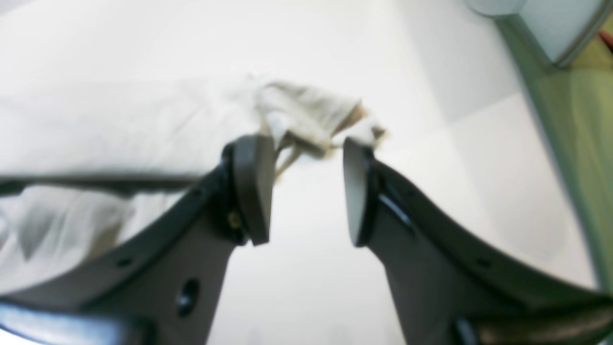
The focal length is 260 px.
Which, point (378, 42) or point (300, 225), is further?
point (378, 42)

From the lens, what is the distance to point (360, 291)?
0.219m

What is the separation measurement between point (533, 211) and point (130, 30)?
51.8 cm

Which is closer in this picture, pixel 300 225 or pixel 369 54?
pixel 300 225

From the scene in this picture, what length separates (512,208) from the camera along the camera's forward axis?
0.251 meters

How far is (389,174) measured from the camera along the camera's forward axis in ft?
0.288

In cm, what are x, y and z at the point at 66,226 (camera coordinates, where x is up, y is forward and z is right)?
(-4.4, 21.3, -19.8)

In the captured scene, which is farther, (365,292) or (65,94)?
(65,94)

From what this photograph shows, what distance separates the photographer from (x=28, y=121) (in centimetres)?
28.4

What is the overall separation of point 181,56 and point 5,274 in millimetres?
272

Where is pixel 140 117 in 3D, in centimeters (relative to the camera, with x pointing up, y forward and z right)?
(6.1, 28.9, -18.4)

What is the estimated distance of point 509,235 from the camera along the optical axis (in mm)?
240

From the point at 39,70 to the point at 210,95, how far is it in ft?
0.717

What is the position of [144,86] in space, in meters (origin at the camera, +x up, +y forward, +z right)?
(0.101, 0.308, -0.192)

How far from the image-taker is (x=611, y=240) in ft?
0.764

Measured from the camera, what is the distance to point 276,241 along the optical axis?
0.766 ft

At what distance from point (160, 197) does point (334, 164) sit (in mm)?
165

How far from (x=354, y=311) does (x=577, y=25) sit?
37.8cm

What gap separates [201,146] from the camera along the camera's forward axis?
0.273 m

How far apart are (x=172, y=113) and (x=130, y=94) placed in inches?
2.41

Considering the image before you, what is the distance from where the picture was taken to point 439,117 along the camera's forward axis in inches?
11.71
